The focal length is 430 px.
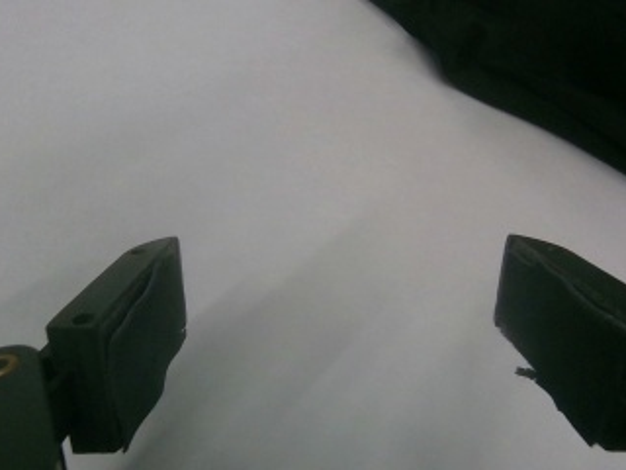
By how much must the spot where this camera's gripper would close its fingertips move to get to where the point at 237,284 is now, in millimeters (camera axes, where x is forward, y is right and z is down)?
(21, -30, 8)

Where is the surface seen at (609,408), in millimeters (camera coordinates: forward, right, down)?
(69, 47, 28)

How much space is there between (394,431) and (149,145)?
0.125 metres

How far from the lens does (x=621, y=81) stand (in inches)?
8.85

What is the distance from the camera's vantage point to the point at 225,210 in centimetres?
14.7

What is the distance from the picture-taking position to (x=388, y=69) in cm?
20.9

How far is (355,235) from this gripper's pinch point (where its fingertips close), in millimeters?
44

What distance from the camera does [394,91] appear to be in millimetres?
203

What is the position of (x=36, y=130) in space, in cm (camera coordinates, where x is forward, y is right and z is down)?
(14.1, -9.5, -3.6)

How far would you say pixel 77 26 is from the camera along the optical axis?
16.9 centimetres

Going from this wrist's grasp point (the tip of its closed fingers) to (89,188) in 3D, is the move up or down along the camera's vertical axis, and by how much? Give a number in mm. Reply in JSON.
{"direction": "up", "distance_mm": 23}

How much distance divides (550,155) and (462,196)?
0.216ft

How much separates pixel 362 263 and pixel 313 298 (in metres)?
0.024

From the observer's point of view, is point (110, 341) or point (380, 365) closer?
point (110, 341)

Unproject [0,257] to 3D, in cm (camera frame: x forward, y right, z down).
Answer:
(11.9, -9.0, 0.6)

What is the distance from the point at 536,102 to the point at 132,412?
229 mm

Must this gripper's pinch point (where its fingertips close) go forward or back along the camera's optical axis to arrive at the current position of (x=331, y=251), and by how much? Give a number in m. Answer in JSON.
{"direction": "forward", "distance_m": 0.037}

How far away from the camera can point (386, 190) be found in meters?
0.171

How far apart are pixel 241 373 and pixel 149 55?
0.433ft

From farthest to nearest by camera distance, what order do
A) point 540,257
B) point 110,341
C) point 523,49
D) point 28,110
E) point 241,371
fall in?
point 523,49, point 28,110, point 241,371, point 540,257, point 110,341

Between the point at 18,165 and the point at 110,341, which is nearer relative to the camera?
the point at 110,341

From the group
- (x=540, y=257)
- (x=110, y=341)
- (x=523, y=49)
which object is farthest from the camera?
(x=523, y=49)

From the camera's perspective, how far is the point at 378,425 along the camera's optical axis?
0.126m

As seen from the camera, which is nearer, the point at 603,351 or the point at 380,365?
the point at 603,351

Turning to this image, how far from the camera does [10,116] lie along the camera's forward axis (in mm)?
141

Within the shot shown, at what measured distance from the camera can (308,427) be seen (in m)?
0.120

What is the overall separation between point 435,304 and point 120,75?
0.482ft
